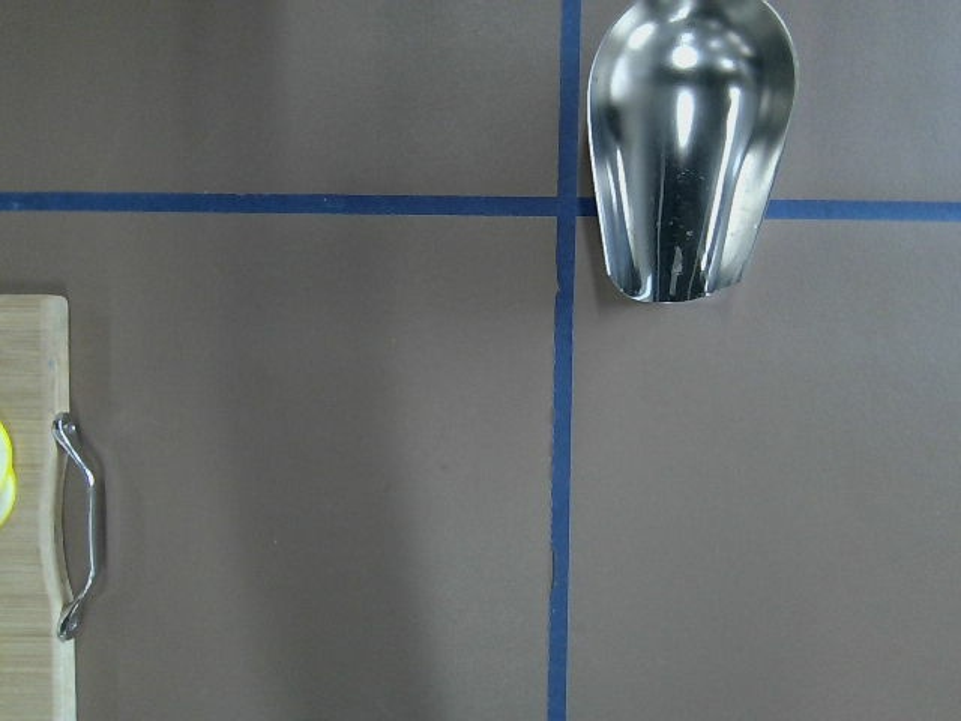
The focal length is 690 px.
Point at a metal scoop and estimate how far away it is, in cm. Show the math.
Location: (692, 86)
Endpoints: (590, 150), (781, 150)
Apparent size = 781 − 590 = 191 px
Actual size ≈ 9.2 cm
Distance = focal length × actual size / apparent size = 690 × 9.2 / 191 = 33.2 cm
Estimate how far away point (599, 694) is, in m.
0.376
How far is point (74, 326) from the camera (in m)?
0.365
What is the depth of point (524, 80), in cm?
36.0
